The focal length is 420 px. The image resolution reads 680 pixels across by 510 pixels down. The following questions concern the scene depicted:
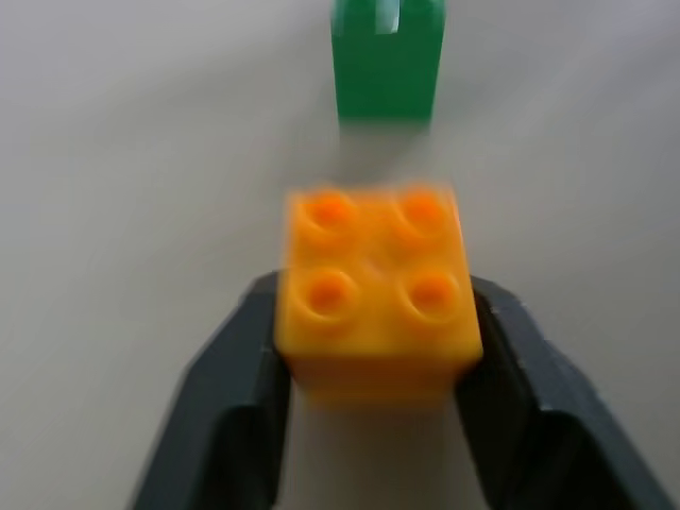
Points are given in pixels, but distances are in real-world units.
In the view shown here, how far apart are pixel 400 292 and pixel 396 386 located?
0.020m

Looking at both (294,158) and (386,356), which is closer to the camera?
(386,356)

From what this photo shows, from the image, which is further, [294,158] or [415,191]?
[294,158]

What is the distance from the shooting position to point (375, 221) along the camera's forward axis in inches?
3.06

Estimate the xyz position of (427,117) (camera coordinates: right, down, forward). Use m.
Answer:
(0.029, -0.046, 0.138)

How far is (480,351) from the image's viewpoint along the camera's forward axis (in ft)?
0.223

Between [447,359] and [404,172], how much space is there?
0.250 ft

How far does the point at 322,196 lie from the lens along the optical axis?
80 millimetres

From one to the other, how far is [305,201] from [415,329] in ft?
0.105

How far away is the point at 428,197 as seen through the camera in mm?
79

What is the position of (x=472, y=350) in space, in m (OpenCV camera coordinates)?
(0.021, 0.015, 0.067)

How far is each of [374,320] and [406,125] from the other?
3.60 inches

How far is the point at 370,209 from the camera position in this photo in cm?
7.9

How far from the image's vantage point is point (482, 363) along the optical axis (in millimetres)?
71

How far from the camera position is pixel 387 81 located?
0.129 m

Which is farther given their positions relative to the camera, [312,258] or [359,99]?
[359,99]

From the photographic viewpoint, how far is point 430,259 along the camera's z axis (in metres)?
0.074

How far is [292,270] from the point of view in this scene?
0.074 metres

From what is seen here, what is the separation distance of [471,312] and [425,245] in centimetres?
1.4

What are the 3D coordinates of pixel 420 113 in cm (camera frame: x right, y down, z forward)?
(2.6, -4.7, 13.7)
